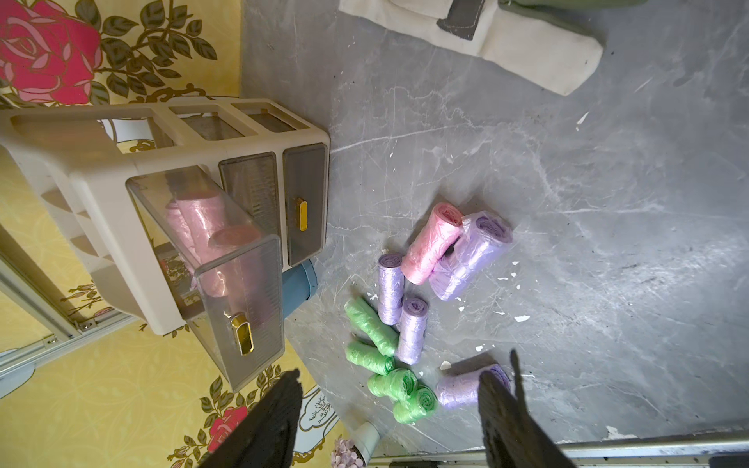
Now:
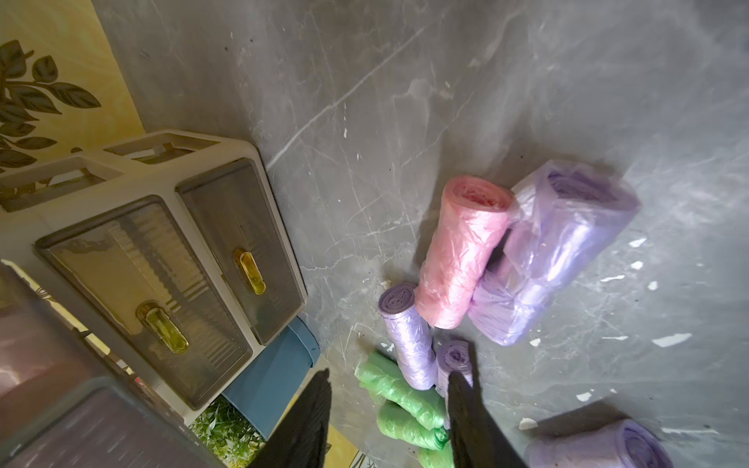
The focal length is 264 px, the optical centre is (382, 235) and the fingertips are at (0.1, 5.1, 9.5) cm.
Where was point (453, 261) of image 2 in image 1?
[428, 244]
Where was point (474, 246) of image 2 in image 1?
[440, 239]
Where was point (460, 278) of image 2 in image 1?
[429, 254]
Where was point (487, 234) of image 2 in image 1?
[447, 235]
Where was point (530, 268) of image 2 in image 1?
[461, 257]
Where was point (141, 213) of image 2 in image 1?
[264, 159]
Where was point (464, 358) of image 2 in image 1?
[419, 308]
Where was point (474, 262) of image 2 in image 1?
[438, 248]
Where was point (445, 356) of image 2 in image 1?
[408, 304]
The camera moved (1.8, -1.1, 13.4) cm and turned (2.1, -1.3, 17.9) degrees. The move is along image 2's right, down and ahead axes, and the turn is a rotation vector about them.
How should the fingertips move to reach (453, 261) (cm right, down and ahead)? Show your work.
In image 1: (428, 244)
Lens distortion: small
With the camera's turn undone = (428, 244) rotated by (-2.1, 1.3, -17.9) degrees = (436, 238)
Parallax in y = 238 - 261 = -23 px
Pixels from centre = 238 - 235 = 3 px
Depth = (focal length * move down - pixels from centre * move ahead) / parallax = (264 * (-1.1) - 3 * 13.4) / (-23) = (-290.4 - 40.2) / (-23) = -330.6 / (-23) = 14.4 cm
Right of the camera = (x - centre x) * depth / focal length = (453 - 382) * 14.4 / 264 = 3.9 cm
Down from the camera = (y - centre y) * depth / focal length = (261 - 235) * 14.4 / 264 = 1.4 cm
From the fingertips = (right, down, depth) - fingertips = (3.9, 1.4, 14.4) - (0.1, 5.1, 9.5) = (3.8, -3.7, 4.9) cm
Between the fingers? no
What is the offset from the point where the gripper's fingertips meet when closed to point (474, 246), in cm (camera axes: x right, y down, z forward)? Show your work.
In image 1: (440, 239)
Lens distortion: small
With the camera's turn undone = (440, 239) rotated by (-2.1, 1.3, -17.9) degrees = (446, 230)
Parallax in x = 446 - 474 = -28 px
Pixels from centre = 446 - 382 = 64 px
Depth = (focal length * move right - pixels from centre * move ahead) / parallax = (264 * 1.8 - 64 * 13.4) / (-28) = (475.2 - 857.6) / (-28) = -382.4 / (-28) = 13.7 cm
Right of the camera = (x - centre x) * depth / focal length = (474 - 382) * 13.7 / 264 = 4.8 cm
Down from the camera = (y - centre y) * depth / focal length = (246 - 235) * 13.7 / 264 = 0.6 cm
From the fingertips = (right, down, depth) - fingertips = (4.8, 0.6, 13.7) - (0.1, 5.1, 9.5) = (4.7, -4.5, 4.2) cm
Between the fingers? no
